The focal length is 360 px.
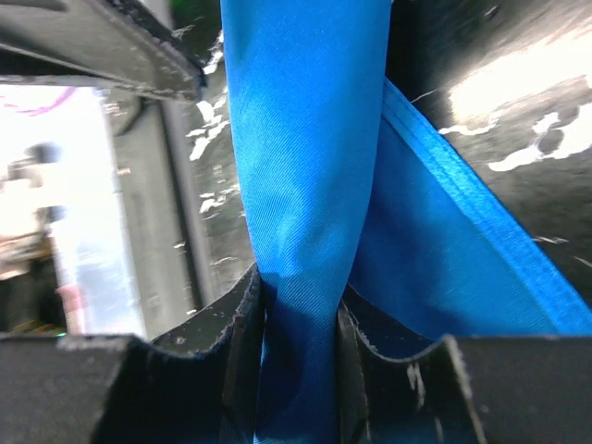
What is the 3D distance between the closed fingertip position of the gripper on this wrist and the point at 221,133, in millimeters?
98

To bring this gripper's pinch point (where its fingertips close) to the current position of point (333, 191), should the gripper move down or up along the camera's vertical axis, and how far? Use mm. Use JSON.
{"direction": "up", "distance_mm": 29}

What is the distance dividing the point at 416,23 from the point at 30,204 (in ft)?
3.040

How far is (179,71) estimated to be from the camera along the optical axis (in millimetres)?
92

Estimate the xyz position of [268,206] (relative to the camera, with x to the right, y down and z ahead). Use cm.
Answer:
(-0.9, -0.6, 11.0)

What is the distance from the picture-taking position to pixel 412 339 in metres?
0.074

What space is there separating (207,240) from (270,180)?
5.34 inches

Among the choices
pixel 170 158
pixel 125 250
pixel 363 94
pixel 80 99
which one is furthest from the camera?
pixel 80 99

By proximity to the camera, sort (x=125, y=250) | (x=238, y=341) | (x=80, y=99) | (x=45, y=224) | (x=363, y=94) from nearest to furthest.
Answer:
(x=238, y=341) → (x=363, y=94) → (x=125, y=250) → (x=80, y=99) → (x=45, y=224)

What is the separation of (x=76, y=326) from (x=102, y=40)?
0.652 m

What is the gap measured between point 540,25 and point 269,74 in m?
0.070

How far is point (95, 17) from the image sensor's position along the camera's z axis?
7.9cm

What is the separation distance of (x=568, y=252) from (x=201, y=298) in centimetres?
22.3

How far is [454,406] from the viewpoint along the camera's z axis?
0.034m

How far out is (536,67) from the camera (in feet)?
0.293

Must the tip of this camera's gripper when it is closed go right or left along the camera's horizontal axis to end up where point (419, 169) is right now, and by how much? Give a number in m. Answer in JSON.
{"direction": "right", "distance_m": 0.039}

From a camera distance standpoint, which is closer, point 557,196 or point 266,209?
point 557,196

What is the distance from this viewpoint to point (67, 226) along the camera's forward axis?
0.571m

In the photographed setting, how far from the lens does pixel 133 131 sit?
0.981 feet

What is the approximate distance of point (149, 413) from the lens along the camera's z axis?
0.139 ft

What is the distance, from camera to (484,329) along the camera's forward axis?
103 millimetres

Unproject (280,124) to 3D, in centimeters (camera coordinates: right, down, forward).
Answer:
(-0.5, -2.9, 10.4)

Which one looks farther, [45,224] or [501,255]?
[45,224]

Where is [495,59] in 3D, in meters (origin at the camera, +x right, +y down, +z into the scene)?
(0.052, -0.045, 0.096)

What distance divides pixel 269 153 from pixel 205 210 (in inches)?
5.20

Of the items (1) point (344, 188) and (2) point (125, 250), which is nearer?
(1) point (344, 188)

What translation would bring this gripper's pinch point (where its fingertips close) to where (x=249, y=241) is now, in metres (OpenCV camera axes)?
(-0.025, -0.011, 0.046)
